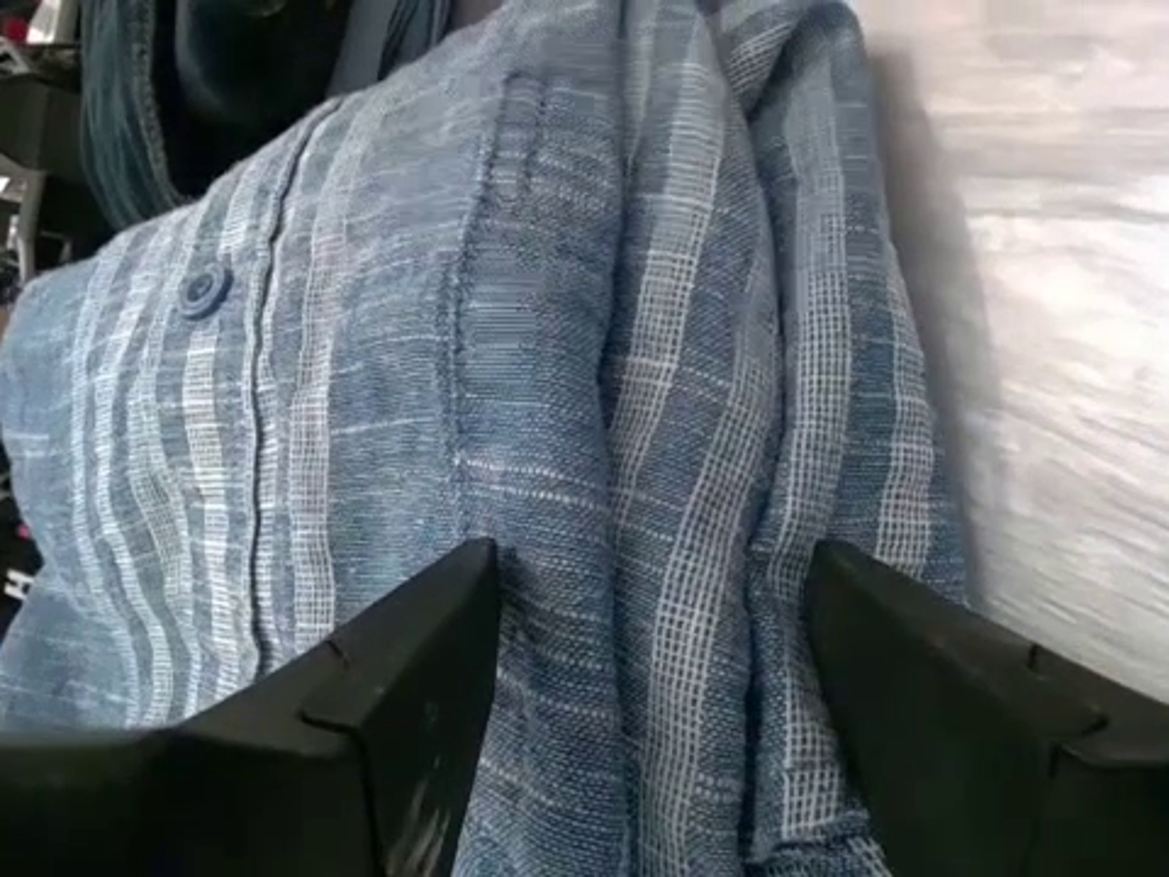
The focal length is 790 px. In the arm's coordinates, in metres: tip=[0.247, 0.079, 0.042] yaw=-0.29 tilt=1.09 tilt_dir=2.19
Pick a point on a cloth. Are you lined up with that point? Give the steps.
Cloth: pixel (517, 317)
Spot straight below the gripper: (656, 578)
Offset right in the picture: about -0.005 m
Offset up in the picture: about 0.036 m
Picture right, in the arm's axes = (cos(yaw), sin(yaw)) = (cos(-0.29), sin(-0.29)) = (0.958, -0.286)
Picture up, in the arm's axes = (-sin(yaw), cos(yaw)) = (0.286, 0.958)
Move = offset right * picture right + offset up * picture up = -0.005 * (0.958, -0.286) + 0.036 * (0.286, 0.958) = (0.006, 0.036) m
Target = tip + move = (0.247, 0.079) + (0.006, 0.036) = (0.253, 0.115) m
Length of the move = sqrt(0.006^2 + 0.036^2) = 0.036 m
Lined up (within 0.02 m)? 0.036 >= 0.02, so no
